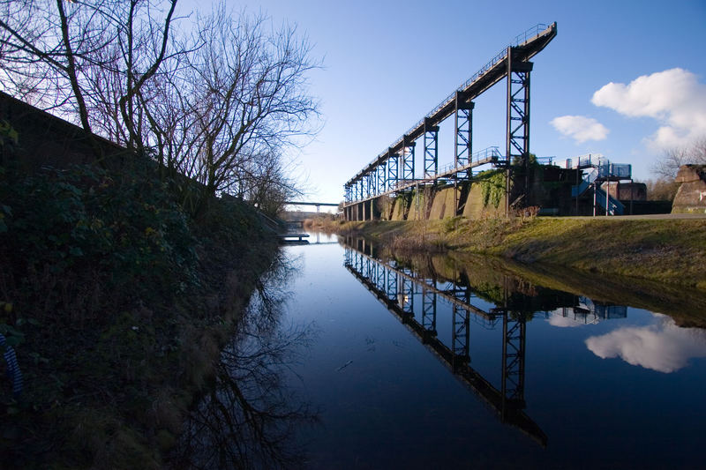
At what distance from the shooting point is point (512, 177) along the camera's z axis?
2492cm

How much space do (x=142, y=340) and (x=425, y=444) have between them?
138 inches

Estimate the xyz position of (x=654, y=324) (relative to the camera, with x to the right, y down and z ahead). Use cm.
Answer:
(615, 182, 729)

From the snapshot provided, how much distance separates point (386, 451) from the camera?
3525 mm

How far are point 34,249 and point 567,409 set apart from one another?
6.54m

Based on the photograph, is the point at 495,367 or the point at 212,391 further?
the point at 495,367

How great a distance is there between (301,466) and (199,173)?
398 inches

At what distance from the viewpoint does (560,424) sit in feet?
13.0

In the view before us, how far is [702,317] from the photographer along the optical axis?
7.43 m

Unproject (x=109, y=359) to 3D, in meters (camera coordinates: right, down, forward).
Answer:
(-2.60, 1.33, 3.82)

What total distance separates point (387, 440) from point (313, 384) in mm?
1621

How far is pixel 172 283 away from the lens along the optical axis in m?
6.16

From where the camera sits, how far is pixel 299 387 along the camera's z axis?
493 cm

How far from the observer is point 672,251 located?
1166cm

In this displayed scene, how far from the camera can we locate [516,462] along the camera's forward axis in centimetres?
332

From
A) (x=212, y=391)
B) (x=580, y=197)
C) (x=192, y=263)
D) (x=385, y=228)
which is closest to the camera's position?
(x=212, y=391)

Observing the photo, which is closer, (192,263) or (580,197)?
(192,263)

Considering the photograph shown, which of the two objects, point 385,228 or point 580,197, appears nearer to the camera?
point 580,197

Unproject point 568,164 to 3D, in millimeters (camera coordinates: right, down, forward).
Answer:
(16257, -5319, 26906)

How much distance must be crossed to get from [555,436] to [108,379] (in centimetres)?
463

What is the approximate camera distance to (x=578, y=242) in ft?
49.9

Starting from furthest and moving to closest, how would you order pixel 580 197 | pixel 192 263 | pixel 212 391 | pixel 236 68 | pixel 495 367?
1. pixel 580 197
2. pixel 236 68
3. pixel 192 263
4. pixel 495 367
5. pixel 212 391

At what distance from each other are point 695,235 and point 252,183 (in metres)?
15.5
